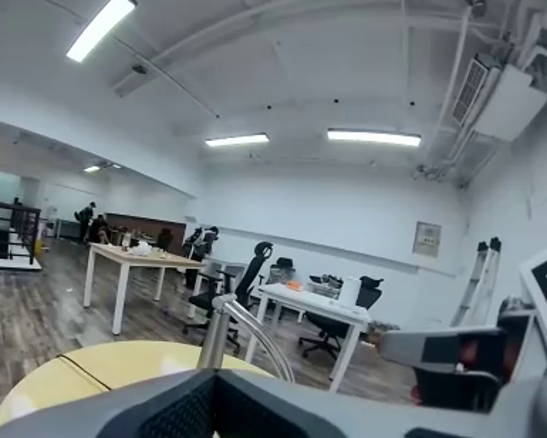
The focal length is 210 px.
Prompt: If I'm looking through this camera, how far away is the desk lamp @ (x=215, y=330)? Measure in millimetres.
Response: About 214 mm

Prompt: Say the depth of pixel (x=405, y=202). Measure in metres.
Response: About 3.98 m

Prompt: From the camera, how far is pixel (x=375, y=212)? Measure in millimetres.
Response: About 4130 mm

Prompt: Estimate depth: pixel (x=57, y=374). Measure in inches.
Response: About 8 in

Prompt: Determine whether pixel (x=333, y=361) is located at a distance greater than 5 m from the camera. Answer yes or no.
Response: No

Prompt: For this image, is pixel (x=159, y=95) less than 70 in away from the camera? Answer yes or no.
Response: No

